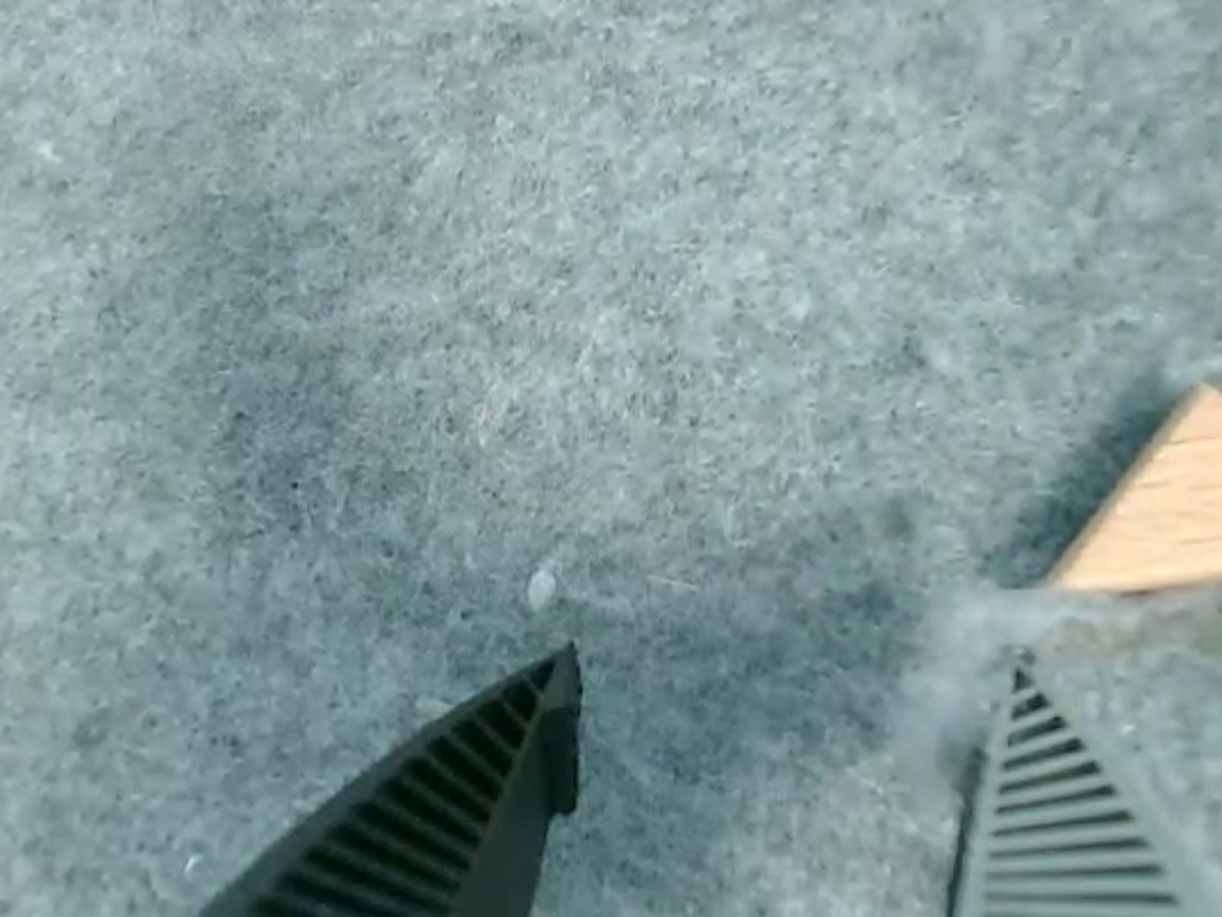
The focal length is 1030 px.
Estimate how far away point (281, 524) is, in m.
0.167
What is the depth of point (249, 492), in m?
0.169
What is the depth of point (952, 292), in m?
0.146
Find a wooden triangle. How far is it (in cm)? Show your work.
Position in the image: (1211, 506)
Endpoints: (1176, 409), (1199, 580)
Apparent size = sqrt((1199 - 1176)^2 + (580 - 409)^2) = 173 px
Actual size: about 2.1 cm
Distance = focal length * actual size / apparent size = 1030 * 2.1 / 173 = 12.5 cm
